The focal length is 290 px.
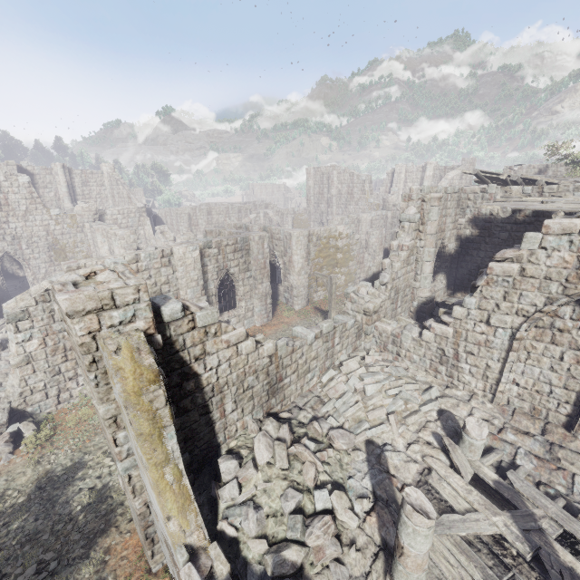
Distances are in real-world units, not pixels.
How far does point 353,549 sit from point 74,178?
143ft

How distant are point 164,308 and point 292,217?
40519 mm

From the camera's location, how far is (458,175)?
35.6 metres

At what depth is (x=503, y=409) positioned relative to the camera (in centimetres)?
955

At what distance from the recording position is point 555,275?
7.95 metres

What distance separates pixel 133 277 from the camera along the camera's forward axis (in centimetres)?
570

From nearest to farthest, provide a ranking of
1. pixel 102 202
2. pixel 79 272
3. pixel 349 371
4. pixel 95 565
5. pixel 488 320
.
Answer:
pixel 79 272
pixel 95 565
pixel 488 320
pixel 349 371
pixel 102 202

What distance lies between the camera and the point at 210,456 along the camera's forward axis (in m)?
8.02

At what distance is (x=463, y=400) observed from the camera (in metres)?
10.0

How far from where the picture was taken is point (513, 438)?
27.8 feet

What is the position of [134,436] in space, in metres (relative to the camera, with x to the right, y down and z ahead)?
(-2.78, 2.62, 5.19)

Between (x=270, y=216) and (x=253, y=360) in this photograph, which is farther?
(x=270, y=216)

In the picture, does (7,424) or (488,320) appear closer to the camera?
(488,320)

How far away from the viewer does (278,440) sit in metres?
8.05

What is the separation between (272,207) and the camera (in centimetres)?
4700

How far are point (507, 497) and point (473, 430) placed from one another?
1.43 meters

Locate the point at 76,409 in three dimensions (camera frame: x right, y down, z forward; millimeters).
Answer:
(-9671, 5400, 13141)

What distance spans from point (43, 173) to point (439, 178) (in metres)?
49.1

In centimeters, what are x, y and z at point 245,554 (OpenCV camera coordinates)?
(-92, 542, 595)

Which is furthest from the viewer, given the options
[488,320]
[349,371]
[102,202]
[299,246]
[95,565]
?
[102,202]

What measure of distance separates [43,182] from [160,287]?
3000 cm

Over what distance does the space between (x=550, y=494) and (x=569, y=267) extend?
5672 millimetres

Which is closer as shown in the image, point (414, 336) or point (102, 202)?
point (414, 336)
